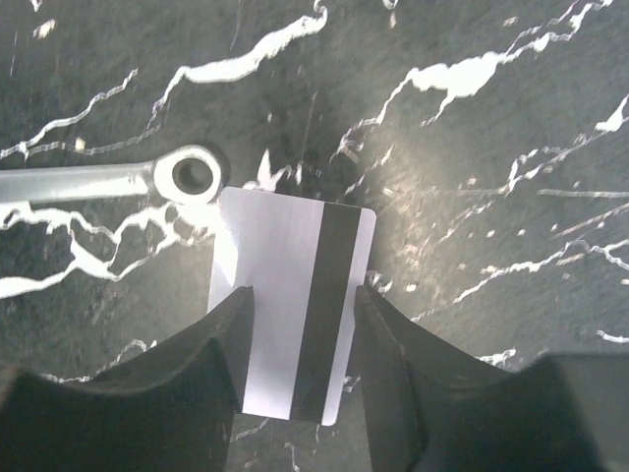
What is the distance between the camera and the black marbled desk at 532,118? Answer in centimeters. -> 14.0 cm
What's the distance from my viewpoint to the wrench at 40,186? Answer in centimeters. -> 14.6 cm
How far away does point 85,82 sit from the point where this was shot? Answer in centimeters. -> 13.9 cm
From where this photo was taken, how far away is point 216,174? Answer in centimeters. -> 14.1 cm
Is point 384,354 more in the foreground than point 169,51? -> yes
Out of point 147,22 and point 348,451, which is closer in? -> point 147,22
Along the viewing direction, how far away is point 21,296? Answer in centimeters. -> 15.5 cm
